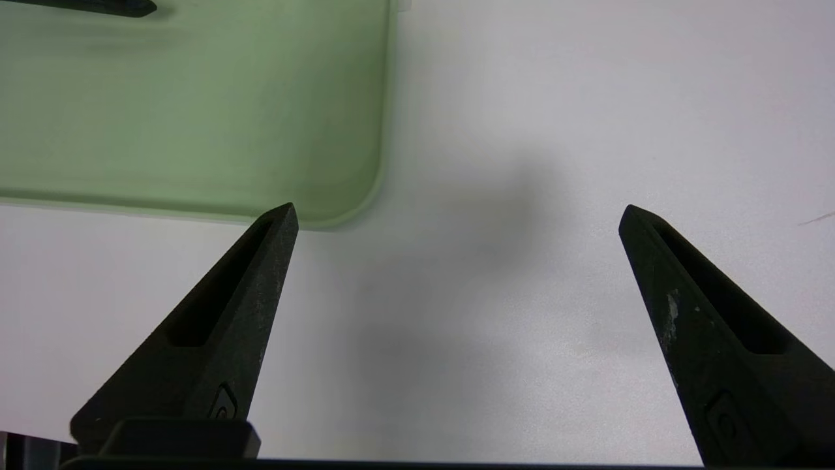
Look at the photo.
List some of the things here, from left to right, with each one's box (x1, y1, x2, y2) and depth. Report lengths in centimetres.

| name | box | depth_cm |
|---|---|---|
| green plastic tray | [0, 0, 397, 228] | 22.7 |
| black plastic object | [70, 204, 298, 454] | 7.3 |
| black plastic object | [620, 206, 835, 467] | 6.5 |

